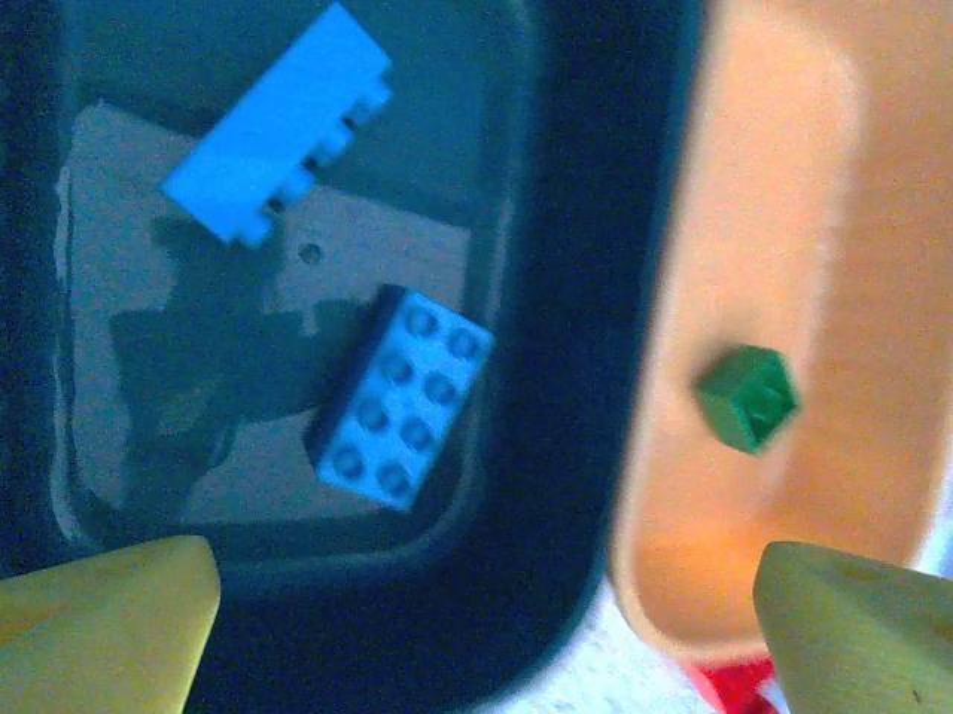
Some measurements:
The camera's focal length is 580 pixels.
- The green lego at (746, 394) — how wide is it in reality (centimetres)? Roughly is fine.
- around 4 centimetres
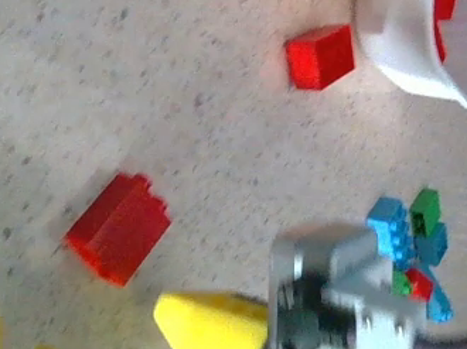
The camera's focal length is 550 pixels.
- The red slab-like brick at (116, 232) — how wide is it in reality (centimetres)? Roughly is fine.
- around 4 centimetres
